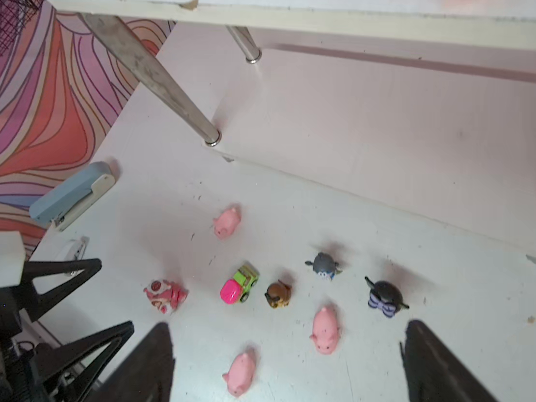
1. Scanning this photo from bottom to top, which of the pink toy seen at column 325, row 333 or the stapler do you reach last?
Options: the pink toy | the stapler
the stapler
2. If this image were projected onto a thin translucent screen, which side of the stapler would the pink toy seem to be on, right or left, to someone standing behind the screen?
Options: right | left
left
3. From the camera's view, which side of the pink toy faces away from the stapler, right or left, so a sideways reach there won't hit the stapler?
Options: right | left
right
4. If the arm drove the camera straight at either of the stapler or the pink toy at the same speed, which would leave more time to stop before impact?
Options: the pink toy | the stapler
the stapler
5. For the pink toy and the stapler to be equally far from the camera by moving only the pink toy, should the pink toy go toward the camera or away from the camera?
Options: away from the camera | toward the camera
away from the camera
